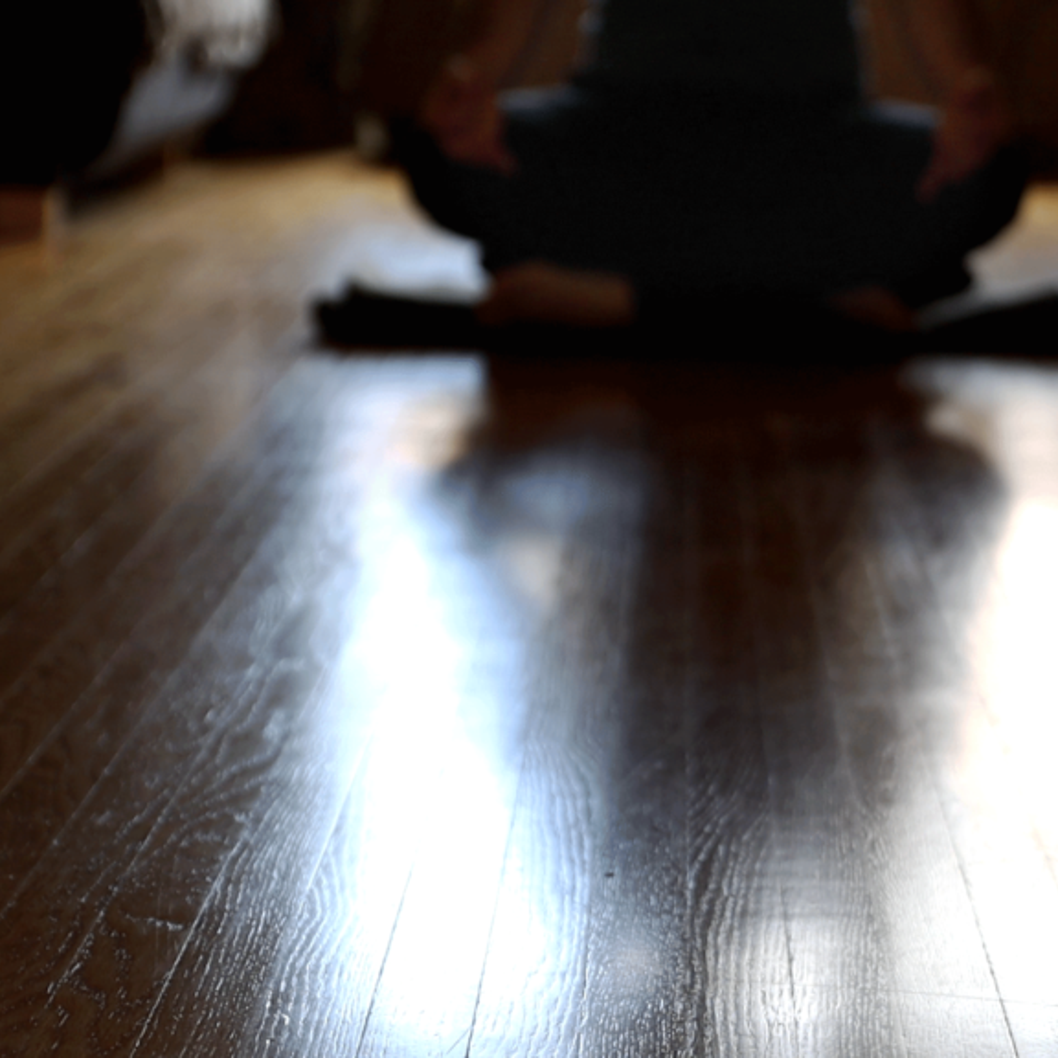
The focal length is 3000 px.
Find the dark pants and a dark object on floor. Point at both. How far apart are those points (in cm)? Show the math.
Dark pants: at (722, 193), depth ≈ 335.2 cm
Dark object on floor: at (715, 331), depth ≈ 338.1 cm
Gap in the image plane ≈ 15.4 cm
Depth gap = 338.1 - 335.2 = 2.9 cm
Straight-line distance = √(gap in the image plane² + depth gap²) = √(15.4² + 2.9²) = 15.7 cm
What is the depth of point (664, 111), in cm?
334.2
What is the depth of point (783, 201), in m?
3.349
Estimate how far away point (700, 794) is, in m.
2.186
